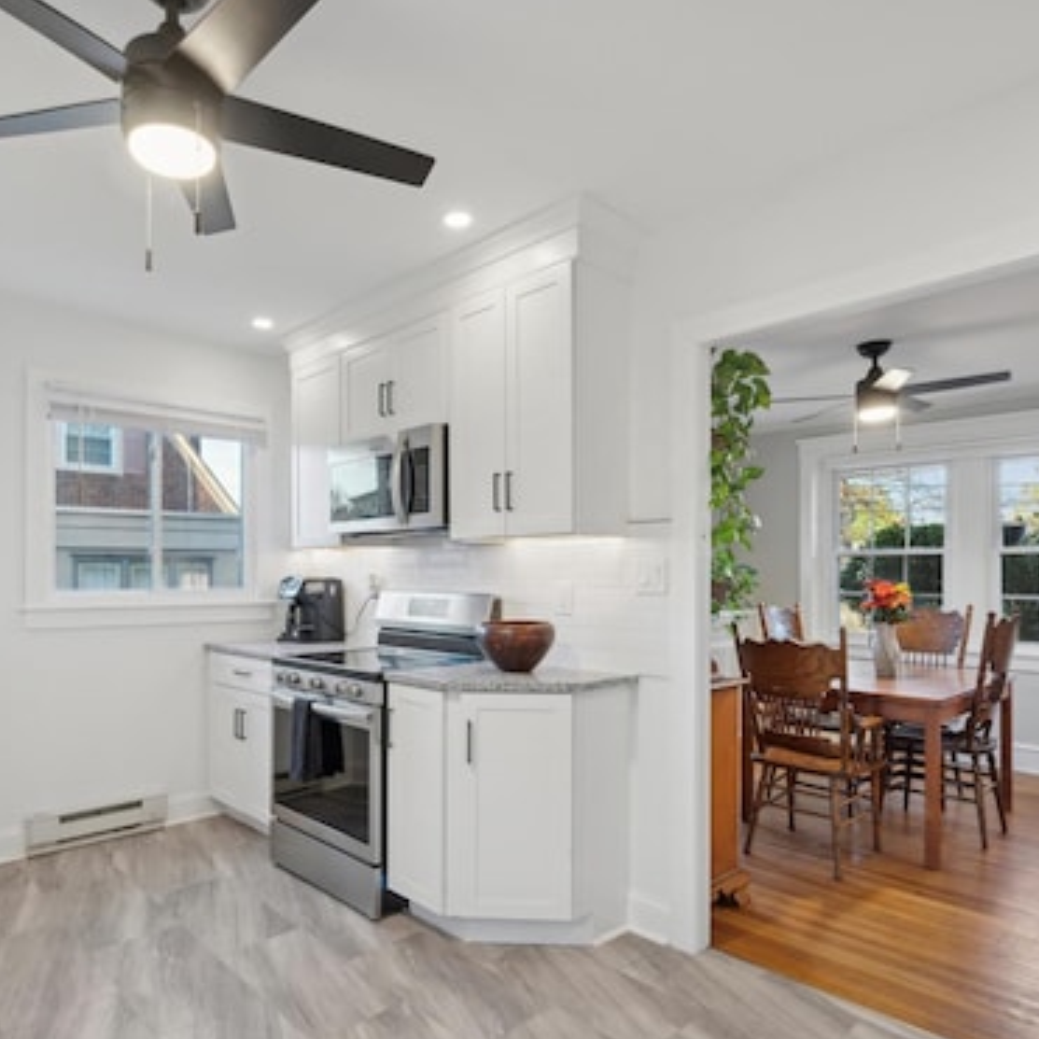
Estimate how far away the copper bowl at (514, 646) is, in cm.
303.5
